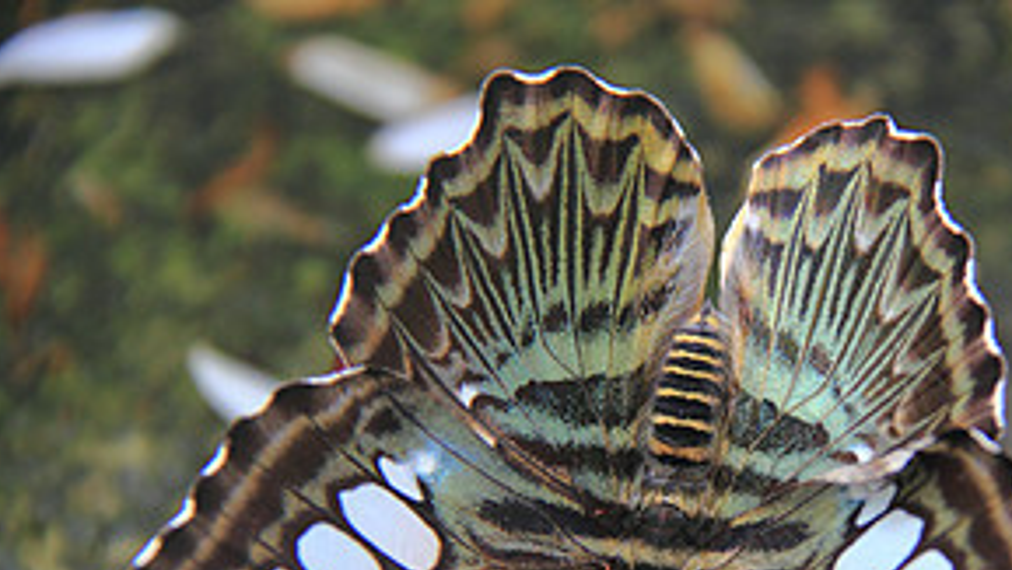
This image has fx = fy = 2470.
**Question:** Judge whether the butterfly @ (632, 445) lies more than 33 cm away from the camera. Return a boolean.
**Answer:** false

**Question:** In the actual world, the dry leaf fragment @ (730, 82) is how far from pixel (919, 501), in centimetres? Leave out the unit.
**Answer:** 11.0

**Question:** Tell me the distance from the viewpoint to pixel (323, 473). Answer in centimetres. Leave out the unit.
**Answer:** 19.7

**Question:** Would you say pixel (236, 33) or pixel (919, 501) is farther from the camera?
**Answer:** pixel (236, 33)

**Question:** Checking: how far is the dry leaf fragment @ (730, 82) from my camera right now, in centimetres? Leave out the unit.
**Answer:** 29.2

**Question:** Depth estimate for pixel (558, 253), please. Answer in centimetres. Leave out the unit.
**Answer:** 20.9

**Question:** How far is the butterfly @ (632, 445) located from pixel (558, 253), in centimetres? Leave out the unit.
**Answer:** 1.7

